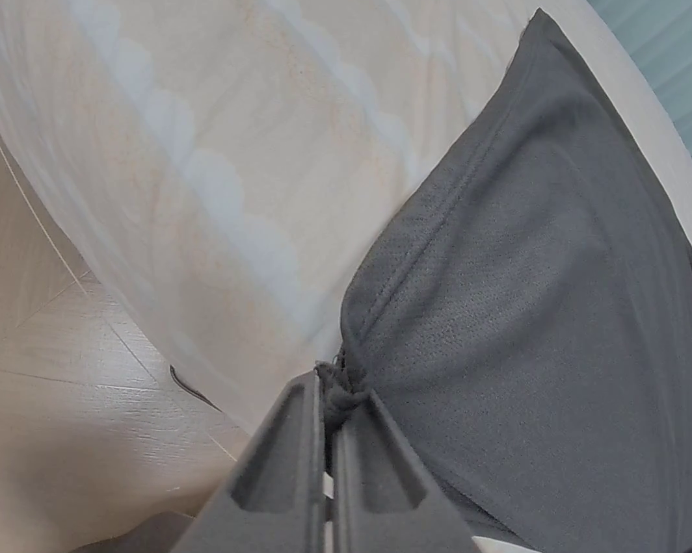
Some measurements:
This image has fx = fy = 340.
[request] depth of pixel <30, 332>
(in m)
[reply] 0.353 m
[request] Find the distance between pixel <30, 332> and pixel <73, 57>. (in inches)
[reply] 17.7 in
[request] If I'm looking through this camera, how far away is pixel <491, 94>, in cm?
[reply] 18.1 cm
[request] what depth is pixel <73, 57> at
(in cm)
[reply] 8.7 cm
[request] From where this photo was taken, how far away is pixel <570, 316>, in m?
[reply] 0.159 m
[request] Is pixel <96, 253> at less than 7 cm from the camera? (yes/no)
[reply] no
